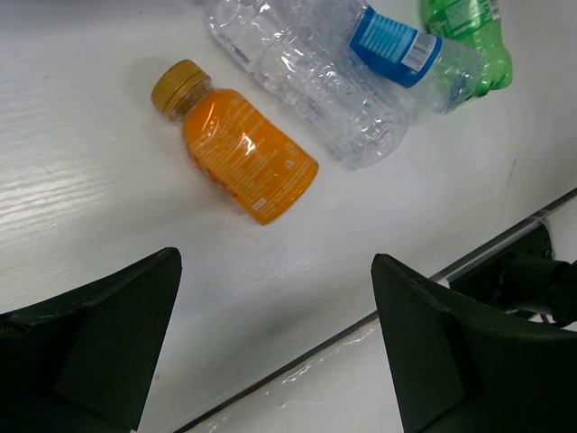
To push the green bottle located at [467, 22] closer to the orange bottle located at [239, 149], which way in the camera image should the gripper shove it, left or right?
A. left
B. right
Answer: A
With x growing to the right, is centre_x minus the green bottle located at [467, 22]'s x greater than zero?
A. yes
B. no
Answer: B
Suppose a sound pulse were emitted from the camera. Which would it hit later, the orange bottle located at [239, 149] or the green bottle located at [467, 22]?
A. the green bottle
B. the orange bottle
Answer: A
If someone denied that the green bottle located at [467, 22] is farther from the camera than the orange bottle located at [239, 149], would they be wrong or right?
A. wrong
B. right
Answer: A
